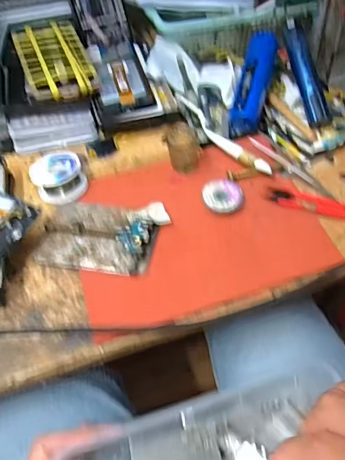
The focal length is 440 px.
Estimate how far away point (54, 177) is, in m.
0.488
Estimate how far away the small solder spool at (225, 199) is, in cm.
49.7
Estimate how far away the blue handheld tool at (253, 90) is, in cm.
57.2
